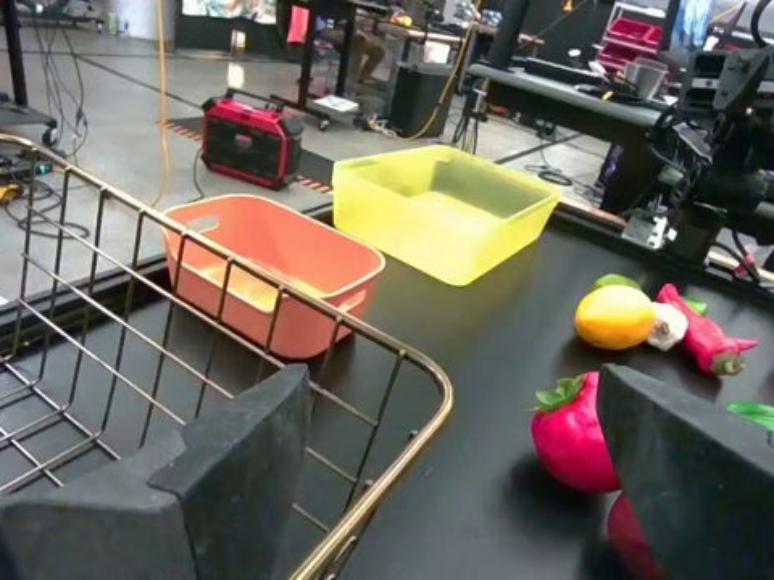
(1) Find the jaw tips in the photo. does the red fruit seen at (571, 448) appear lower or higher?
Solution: Lower
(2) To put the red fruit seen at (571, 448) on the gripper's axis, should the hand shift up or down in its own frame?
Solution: Down
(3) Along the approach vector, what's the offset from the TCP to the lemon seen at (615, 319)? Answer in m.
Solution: 0.313 meters
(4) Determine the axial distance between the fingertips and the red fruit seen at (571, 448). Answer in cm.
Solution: 14.0 centimeters
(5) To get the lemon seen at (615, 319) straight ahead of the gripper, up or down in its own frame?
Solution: Down
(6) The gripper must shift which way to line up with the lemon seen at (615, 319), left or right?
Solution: Right
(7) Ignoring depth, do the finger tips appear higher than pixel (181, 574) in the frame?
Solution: Yes
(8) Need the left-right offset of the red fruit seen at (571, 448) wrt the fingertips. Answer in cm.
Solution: Right: 7.7 centimeters
